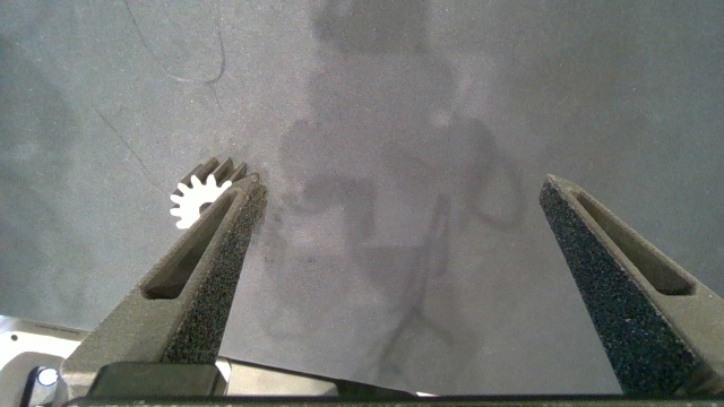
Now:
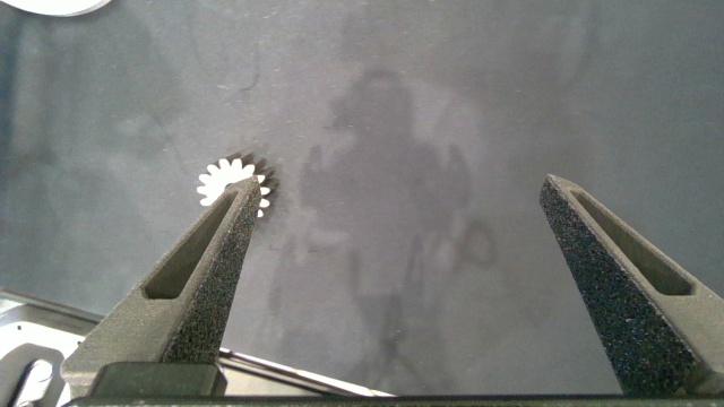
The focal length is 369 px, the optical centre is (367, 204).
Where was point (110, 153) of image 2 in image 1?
[61, 165]
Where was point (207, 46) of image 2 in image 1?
[154, 28]
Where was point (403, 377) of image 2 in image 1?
[417, 373]
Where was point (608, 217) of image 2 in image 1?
on the gripper
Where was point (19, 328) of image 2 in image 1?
[15, 338]
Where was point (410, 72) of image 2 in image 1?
[419, 49]
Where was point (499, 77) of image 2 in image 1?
[534, 49]
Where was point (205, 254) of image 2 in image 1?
on the gripper
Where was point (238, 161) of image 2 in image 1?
[212, 177]
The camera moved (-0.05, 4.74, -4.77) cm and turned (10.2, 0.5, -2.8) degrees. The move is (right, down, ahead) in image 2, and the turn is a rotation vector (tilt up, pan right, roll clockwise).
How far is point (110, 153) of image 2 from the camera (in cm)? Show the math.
In image 1: (61, 165)
Lens distortion: small
With the camera's turn undone = (61, 165) rotated by (-10.2, -0.5, 2.8) degrees = (58, 216)
Disparity in y = 216 − 153 = 63 px
Pixels from centre = 216 − 204 = 12 px
Depth = (focal length × move down − pixels from centre × move ahead) / disparity = (369 × 4.74 − 12 × (-4.77)) / 63 = (1749.06 − (-57.24)) / 63 = 1806.3 / 63 = 28.7 cm
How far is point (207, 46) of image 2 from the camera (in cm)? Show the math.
In image 1: (154, 28)
Lens distortion: small
With the camera's turn undone = (154, 28) rotated by (-10.2, -0.5, 2.8) degrees = (171, 93)
Disparity in y = 93 − 46 = 47 px
Pixels from centre = 93 − 204 = -111 px
Depth = (focal length × move down − pixels from centre × move ahead) / disparity = (369 × 4.74 − (-111) × (-4.77)) / 47 = (1749.06 − 529.47) / 47 = 1219.59 / 47 = 25.9 cm
